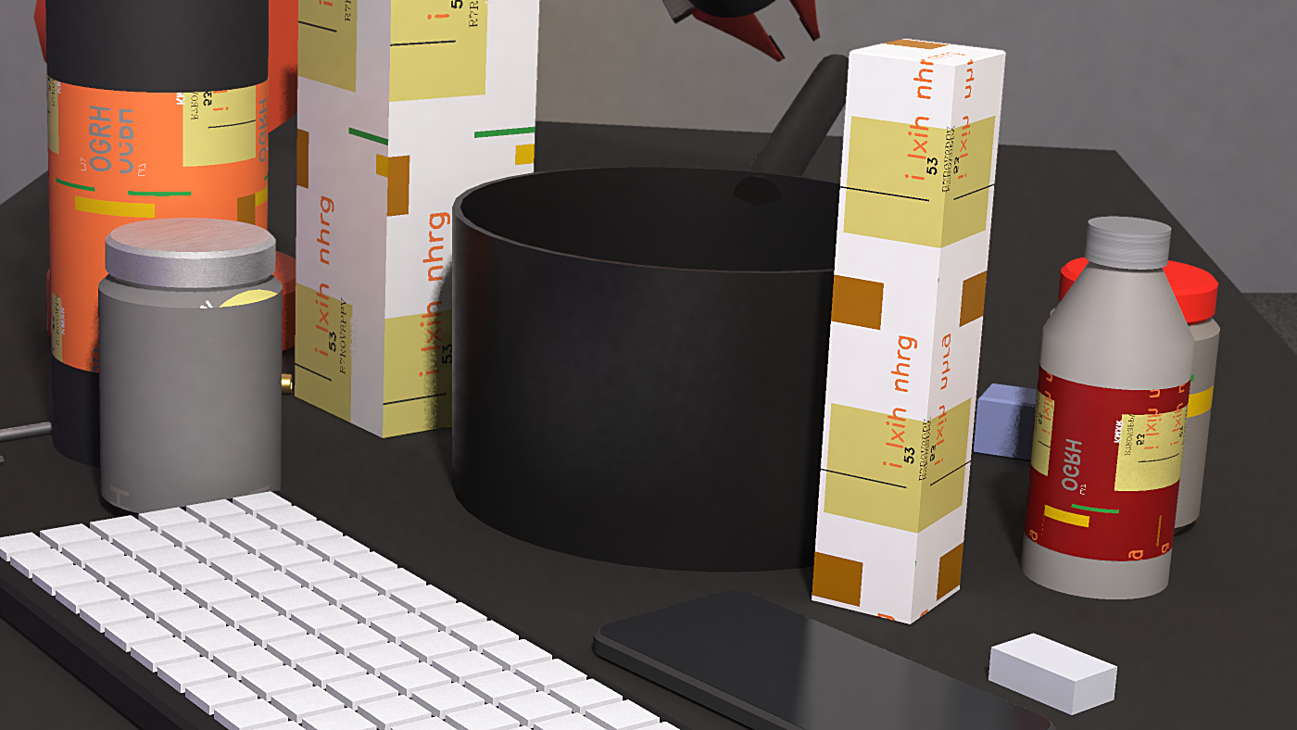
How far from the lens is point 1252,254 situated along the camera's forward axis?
15.337 ft

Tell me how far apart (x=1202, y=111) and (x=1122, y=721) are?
3.927 metres

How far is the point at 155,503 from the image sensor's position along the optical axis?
3.033 ft

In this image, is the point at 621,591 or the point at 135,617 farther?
the point at 621,591

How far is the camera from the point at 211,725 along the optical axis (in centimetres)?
72.5

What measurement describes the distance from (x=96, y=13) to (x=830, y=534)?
0.347 metres

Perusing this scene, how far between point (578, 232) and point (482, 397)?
14.2 centimetres

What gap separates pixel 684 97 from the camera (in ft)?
14.401

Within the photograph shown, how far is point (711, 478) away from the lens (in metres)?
0.902

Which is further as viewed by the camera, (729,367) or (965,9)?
(965,9)

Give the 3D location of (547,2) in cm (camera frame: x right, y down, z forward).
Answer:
(-17.6, -63.5, 429.9)

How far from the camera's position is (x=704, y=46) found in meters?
4.371

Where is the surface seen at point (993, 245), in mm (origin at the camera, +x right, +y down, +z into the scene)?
(209, -72, 1487)

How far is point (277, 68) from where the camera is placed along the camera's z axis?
1.138m

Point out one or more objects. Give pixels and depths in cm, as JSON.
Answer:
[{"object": "pot", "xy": [651, 357], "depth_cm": 89.1}, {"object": "block", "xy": [1052, 673], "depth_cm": 80.3}]

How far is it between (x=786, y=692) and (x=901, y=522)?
102 millimetres

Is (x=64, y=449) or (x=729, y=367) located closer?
(x=729, y=367)

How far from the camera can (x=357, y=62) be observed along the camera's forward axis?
3.373ft
